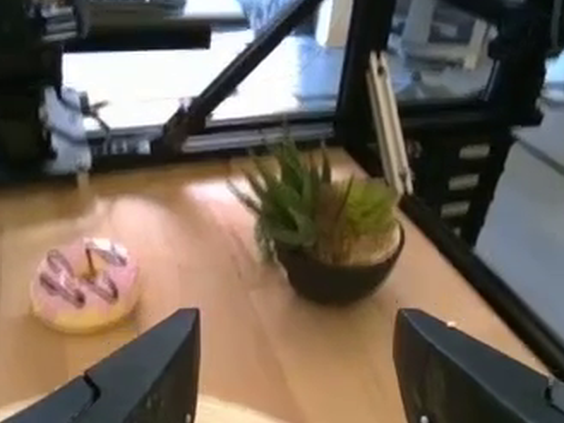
Question: From where this photo was taken, how far away is point (78, 161)? [centimetres] Answer in a sentence.
Answer: The distance from the camera to point (78, 161) is 54.2 cm.

Question: Say which is nearer to the lens: point (542, 189) or point (372, 403). Answer in a sentence.
Answer: For point (542, 189) versus point (372, 403), closer to the camera is point (372, 403).

Question: How far are point (559, 351) and point (78, 161) from each other? [centimetres] Answer in a sentence.
Answer: Point (78, 161) lies at a distance from point (559, 351) of about 45.5 cm.

Question: Would you say point (465, 216) or point (155, 151) is farther from the camera? Answer in a sentence.
Answer: Given point (465, 216) and point (155, 151), the farther one from the lens is point (465, 216).

Question: How far off is point (216, 375) from whoever took this picture? [centimetres] Answer in a sentence.
Answer: Point (216, 375) is at a depth of 37.5 cm.

Question: Point (559, 351) is how far from the camera? [centimetres] Answer in a sentence.
Answer: The picture puts point (559, 351) at a depth of 42.3 cm.

